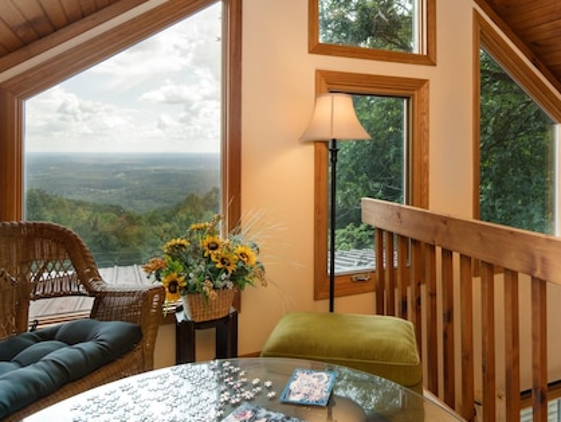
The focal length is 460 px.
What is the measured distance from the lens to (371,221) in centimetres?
276

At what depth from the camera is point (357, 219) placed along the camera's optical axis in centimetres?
303

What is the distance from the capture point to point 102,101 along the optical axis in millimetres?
2558

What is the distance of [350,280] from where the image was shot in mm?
2967

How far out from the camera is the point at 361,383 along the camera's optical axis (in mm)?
1392

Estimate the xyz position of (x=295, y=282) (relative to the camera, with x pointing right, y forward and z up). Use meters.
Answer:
(0.10, 2.83, -0.45)

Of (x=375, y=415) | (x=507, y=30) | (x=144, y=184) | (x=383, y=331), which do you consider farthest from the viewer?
(x=507, y=30)

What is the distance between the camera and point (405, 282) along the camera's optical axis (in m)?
2.55

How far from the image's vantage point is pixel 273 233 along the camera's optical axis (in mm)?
2777

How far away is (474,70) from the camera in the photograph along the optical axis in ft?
10.6

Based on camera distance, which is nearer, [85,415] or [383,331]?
[85,415]

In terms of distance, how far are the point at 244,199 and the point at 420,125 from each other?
1317 millimetres

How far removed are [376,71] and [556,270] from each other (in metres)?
1.93

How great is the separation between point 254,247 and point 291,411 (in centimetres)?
125

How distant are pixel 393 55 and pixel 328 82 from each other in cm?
53

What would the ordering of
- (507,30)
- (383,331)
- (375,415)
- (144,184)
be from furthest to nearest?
(507,30), (144,184), (383,331), (375,415)

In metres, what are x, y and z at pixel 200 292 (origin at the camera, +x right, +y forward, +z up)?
(-0.36, 2.16, -0.38)

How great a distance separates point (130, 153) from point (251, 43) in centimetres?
92

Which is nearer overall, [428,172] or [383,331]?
[383,331]

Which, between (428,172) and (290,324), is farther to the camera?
(428,172)

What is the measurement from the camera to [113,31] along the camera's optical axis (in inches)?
97.4

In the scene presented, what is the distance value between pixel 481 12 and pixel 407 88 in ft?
2.95

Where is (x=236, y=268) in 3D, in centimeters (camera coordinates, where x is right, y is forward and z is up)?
(-20, 221, -27)
